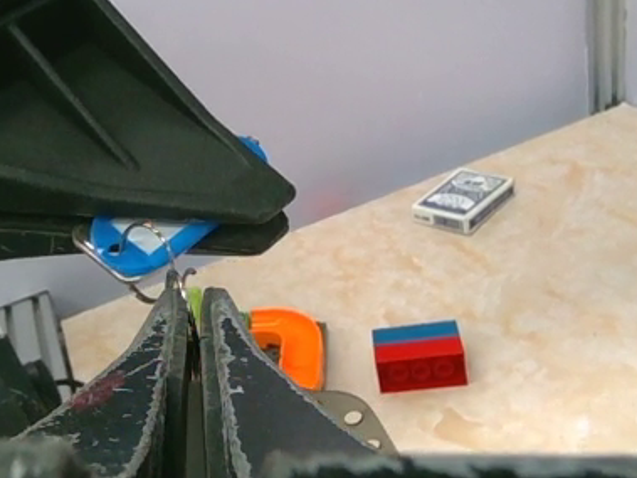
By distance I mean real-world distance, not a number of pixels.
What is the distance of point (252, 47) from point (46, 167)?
0.613 m

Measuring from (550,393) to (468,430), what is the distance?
0.067m

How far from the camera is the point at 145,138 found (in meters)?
0.167

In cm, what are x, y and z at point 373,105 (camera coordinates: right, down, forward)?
(6.0, -15.1, 83.2)

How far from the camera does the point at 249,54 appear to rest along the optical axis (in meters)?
0.743

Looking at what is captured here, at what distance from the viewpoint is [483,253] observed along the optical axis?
696 millimetres

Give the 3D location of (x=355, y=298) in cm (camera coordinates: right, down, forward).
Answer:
(3.1, 5.3, 66.9)

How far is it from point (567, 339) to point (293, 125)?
0.363 m

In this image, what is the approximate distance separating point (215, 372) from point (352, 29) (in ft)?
2.387

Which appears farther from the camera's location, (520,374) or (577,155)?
(577,155)

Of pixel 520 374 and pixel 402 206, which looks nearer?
pixel 520 374

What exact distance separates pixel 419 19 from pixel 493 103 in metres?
0.155

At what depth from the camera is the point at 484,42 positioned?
863 mm

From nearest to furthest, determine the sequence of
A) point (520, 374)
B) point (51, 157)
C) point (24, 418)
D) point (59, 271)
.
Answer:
point (51, 157), point (24, 418), point (520, 374), point (59, 271)

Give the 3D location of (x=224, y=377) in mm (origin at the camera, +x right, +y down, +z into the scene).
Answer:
(-13, 18, 96)

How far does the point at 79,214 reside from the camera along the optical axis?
0.159 meters

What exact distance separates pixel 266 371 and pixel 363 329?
1.751 feet

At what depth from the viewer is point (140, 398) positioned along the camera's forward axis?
3.45 inches

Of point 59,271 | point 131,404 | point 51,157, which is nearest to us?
point 131,404

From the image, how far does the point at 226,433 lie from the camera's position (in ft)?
0.258

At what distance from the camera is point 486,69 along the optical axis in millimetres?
881

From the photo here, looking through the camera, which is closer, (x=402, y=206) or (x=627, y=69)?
(x=402, y=206)

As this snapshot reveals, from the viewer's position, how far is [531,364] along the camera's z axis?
56.5cm
